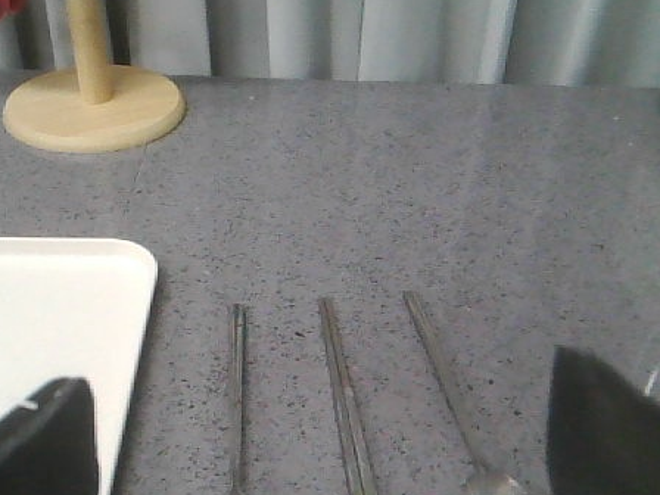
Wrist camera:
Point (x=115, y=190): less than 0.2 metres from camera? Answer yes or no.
no
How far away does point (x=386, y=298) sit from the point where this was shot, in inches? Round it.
18 inches, roughly.
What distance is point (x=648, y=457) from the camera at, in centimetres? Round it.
The depth is 9 centimetres.
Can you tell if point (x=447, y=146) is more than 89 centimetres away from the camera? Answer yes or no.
no
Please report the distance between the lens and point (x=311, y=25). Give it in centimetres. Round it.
About 68 centimetres.
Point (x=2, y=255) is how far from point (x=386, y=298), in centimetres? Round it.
Looks like 24 centimetres.
